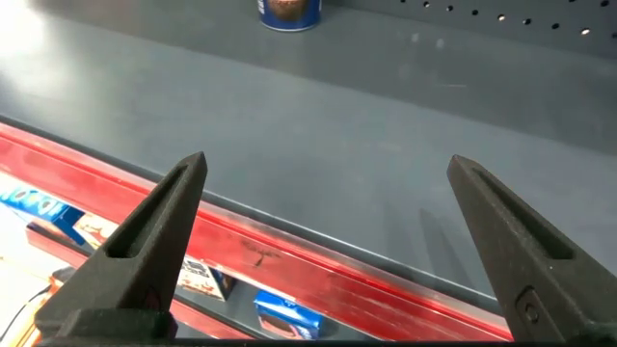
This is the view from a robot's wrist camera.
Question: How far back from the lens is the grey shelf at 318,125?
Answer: 8.2 inches.

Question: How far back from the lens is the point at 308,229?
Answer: 6.3 inches.

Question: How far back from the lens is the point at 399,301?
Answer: 5.9 inches.

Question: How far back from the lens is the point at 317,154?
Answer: 7.6 inches.

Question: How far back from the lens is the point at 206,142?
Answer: 7.8 inches.

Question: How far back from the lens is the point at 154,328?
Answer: 2.4 inches.

